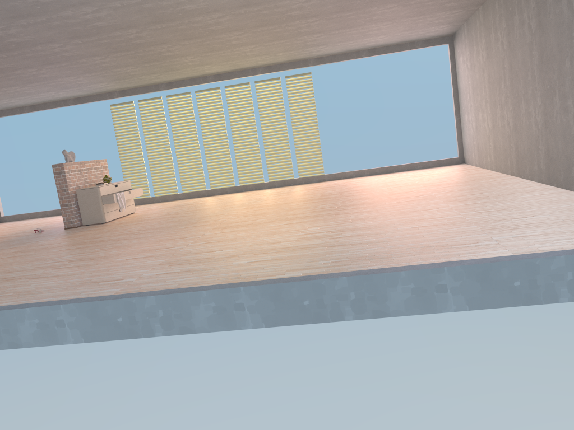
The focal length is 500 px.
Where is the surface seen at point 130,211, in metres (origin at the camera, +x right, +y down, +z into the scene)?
(-2.83, -0.06, 9.00)

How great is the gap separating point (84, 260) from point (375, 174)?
656cm

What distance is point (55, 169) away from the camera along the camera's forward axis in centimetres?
793

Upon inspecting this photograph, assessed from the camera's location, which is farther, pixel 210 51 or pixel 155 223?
pixel 210 51

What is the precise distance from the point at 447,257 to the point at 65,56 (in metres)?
6.02

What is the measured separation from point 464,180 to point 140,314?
564 cm

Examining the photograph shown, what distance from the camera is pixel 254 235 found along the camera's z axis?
195 inches

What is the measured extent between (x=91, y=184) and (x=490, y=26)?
6.83 m

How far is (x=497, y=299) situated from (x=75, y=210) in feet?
23.6

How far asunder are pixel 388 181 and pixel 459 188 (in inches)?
84.9

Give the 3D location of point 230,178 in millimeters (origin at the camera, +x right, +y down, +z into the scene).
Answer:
(-1208, -780, 10558)

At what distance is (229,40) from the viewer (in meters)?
7.30

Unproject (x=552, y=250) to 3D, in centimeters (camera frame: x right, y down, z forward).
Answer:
(160, 21, 300)

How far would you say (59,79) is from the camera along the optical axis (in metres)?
8.40

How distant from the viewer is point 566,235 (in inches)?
130

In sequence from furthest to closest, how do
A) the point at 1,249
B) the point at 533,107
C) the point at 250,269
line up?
the point at 1,249 → the point at 533,107 → the point at 250,269

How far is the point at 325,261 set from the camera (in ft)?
11.6

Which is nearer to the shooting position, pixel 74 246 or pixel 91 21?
pixel 91 21

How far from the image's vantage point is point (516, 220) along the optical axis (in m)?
3.99

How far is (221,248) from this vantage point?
4.56m

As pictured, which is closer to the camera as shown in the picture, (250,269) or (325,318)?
(325,318)

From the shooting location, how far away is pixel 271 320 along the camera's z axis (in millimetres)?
2651

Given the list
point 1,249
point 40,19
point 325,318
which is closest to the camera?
point 325,318
